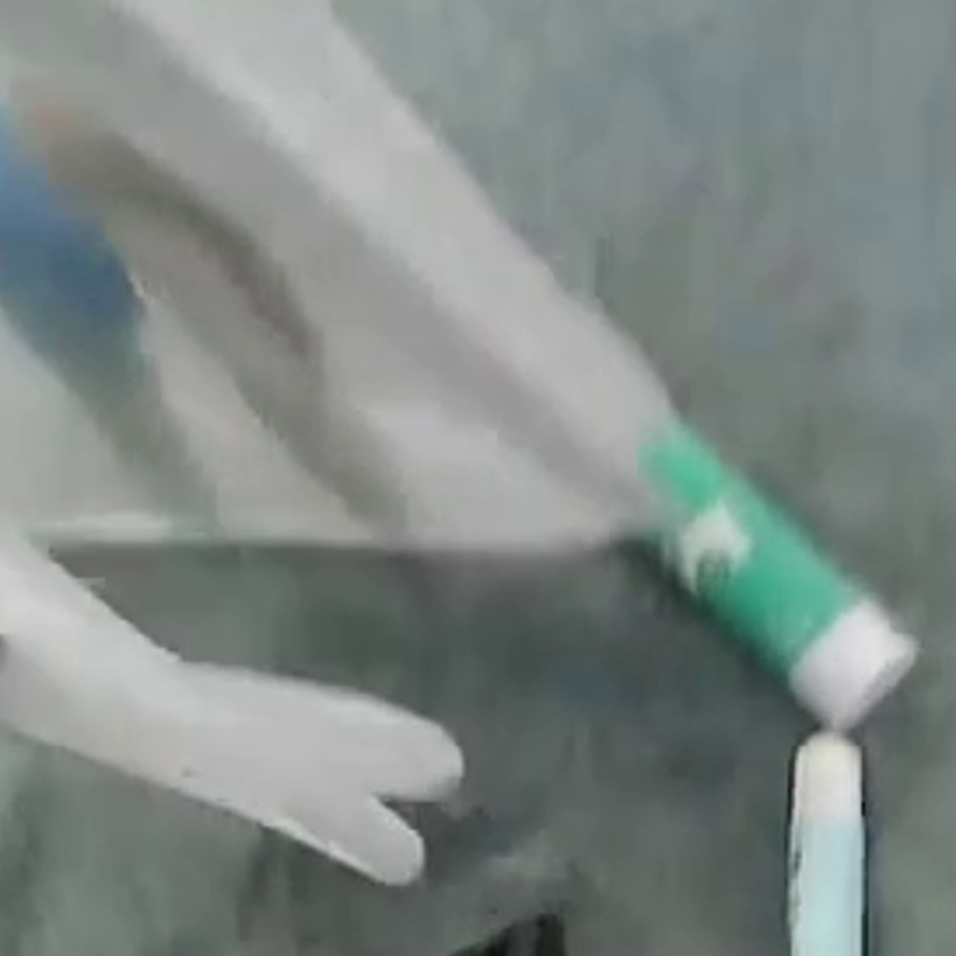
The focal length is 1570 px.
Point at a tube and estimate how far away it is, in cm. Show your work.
Position in the image: (754, 569)
Opposite edges: (716, 621), (803, 531)
Size in the image = √((803 − 716)² + (621 − 531)²) = 125 px
True size ≈ 2.2 cm
Distance = focal length × true size ÷ size in the image = 1570 × 2.2 ÷ 125 = 27.6 cm
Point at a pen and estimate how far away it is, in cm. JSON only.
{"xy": [824, 905], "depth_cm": 25.5}
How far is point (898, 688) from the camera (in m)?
0.28
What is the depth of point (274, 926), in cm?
25.9
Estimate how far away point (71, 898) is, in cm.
26.1
